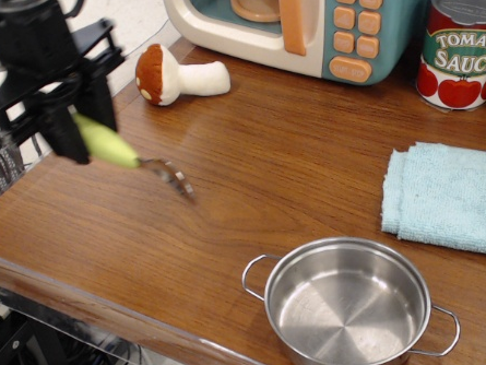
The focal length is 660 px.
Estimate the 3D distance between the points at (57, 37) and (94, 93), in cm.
4.8
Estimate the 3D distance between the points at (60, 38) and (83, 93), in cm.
4.5
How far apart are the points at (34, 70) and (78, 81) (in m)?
0.03
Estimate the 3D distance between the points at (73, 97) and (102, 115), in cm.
2.4
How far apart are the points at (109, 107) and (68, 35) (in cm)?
5.8
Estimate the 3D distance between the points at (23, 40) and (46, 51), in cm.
1.3
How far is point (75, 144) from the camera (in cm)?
42.2
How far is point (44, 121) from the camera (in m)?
0.41
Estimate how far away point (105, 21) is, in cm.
42.9
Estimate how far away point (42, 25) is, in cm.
37.3
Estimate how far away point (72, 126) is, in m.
0.41
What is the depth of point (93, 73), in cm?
41.8
